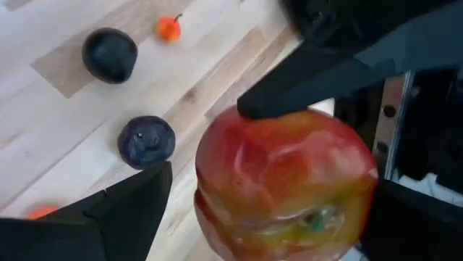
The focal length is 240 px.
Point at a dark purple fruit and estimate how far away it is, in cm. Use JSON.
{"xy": [147, 137], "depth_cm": 26.2}
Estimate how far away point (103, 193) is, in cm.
7.3
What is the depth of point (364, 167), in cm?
7.4
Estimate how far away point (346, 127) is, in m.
0.078
